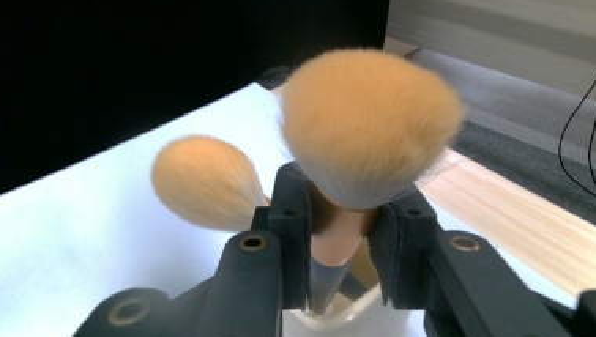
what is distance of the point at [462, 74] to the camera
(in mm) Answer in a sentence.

The camera sees the point at [462, 74] at a depth of 1621 millimetres.

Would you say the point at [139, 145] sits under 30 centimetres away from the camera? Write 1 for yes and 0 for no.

0

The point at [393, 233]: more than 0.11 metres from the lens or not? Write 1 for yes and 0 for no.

0

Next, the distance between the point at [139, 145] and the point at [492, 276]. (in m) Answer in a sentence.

The distance of the point at [139, 145] from the point at [492, 276] is about 0.450 metres.

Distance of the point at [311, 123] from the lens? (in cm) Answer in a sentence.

The distance from the camera to the point at [311, 123] is 6.7 centimetres.

